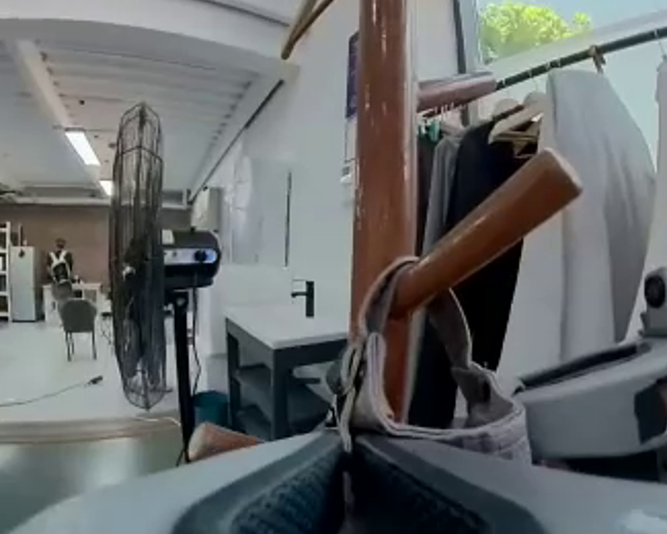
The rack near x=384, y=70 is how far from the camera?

The rack near x=384, y=70 sits about 14.5 cm away.

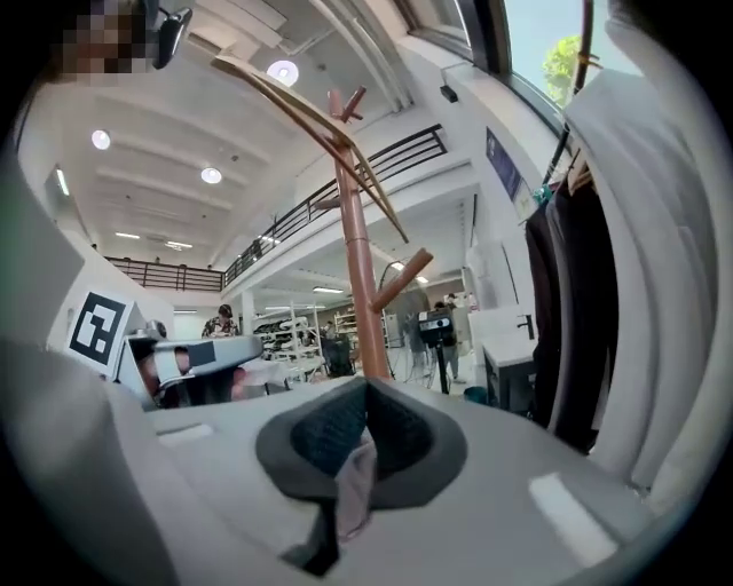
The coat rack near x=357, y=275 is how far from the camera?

The coat rack near x=357, y=275 sits about 20.9 cm away.

